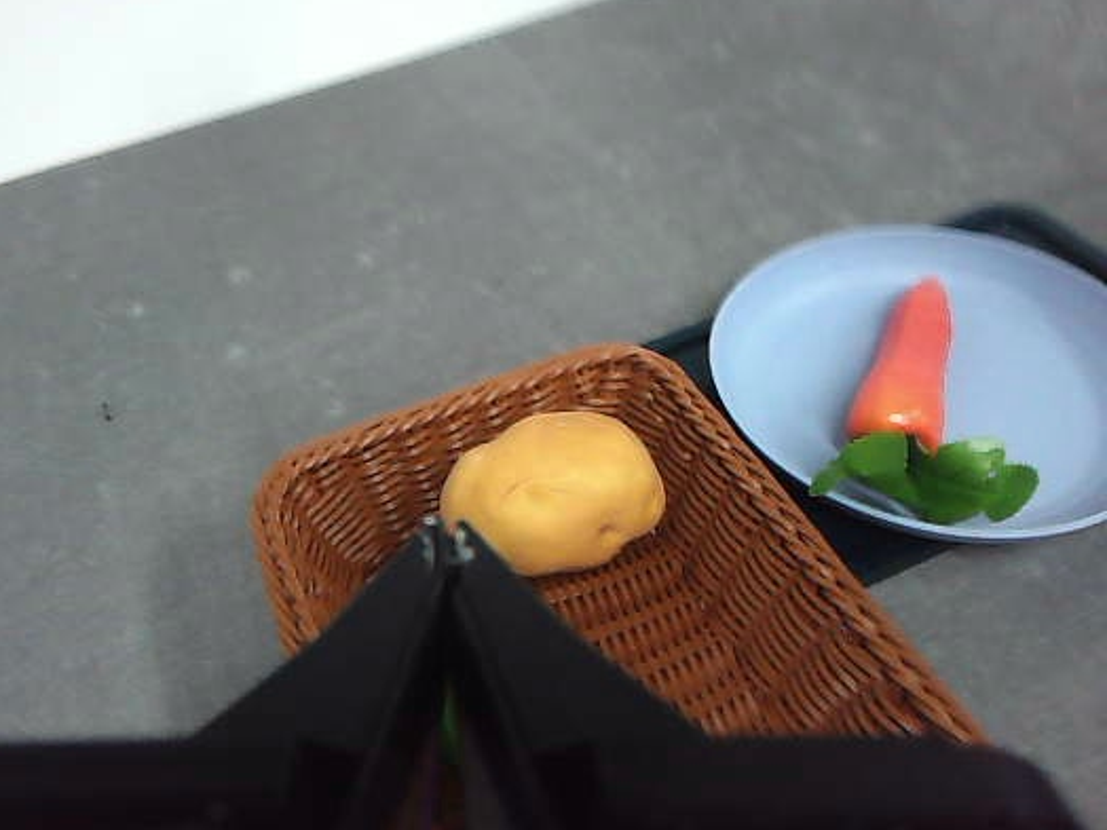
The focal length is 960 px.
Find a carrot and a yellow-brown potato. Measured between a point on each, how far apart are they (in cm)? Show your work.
Carrot: at (898, 400), depth ≈ 41.8 cm
Yellow-brown potato: at (565, 486), depth ≈ 37.4 cm
Offset in the image plane ≈ 15.3 cm
Depth offset = 41.8 - 37.4 = 4.4 cm
Total distance = √(offset in the image plane² + depth offset²) = √(15.3² + 4.4²) = 15.9 cm
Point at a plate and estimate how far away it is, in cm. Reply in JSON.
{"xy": [799, 326], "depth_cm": 50.9}
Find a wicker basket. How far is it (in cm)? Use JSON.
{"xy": [729, 611], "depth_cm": 38.3}
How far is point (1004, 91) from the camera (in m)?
0.643
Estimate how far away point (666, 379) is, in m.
0.416
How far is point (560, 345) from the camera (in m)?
0.530
